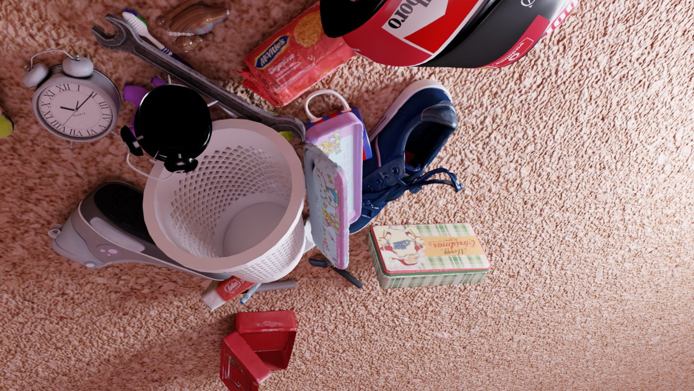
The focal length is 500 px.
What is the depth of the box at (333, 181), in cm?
65.2
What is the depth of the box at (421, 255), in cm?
89.0
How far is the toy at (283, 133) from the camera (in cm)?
69.4
